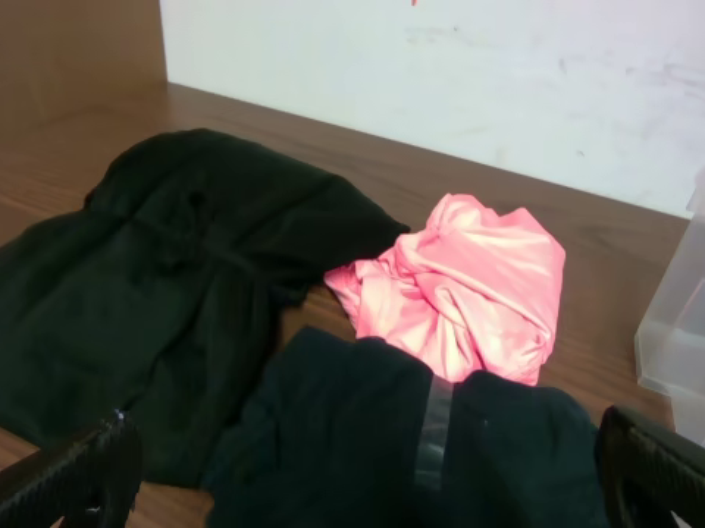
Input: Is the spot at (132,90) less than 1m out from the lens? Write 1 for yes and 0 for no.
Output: 1
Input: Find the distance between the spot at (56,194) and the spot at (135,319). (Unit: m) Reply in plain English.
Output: Best guess: 0.22m.
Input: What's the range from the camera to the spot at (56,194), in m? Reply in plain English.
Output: It's 0.43m away.
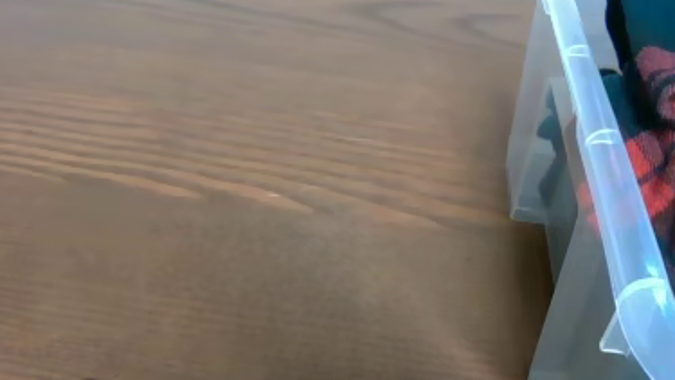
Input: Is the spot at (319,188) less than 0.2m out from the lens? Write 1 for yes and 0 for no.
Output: 0
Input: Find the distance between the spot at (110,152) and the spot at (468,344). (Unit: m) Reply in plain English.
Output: Best guess: 0.23m.
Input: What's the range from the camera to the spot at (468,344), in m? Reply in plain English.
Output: It's 0.27m away.
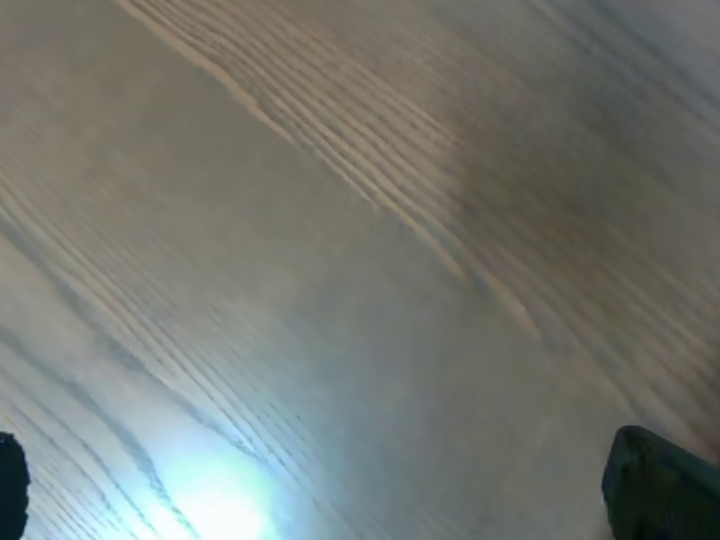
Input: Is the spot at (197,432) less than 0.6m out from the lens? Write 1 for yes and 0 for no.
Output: 1
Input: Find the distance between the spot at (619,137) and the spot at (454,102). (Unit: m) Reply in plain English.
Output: Best guess: 0.12m.
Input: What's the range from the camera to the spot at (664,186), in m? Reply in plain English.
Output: It's 0.45m away.
